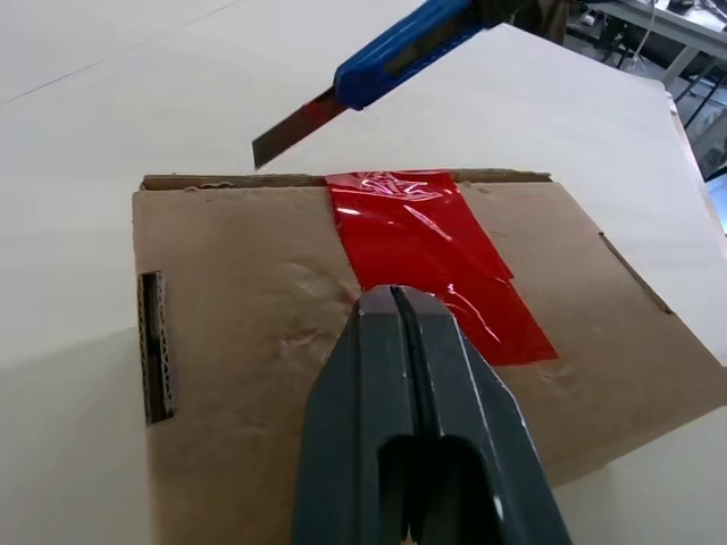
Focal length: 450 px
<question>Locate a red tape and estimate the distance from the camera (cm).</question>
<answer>[437, 266], 13cm</answer>
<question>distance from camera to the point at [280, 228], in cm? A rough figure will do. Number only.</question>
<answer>13</answer>
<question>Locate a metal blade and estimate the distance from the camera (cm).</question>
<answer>[289, 132], 13cm</answer>
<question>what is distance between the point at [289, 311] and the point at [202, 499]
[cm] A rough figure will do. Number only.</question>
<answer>5</answer>
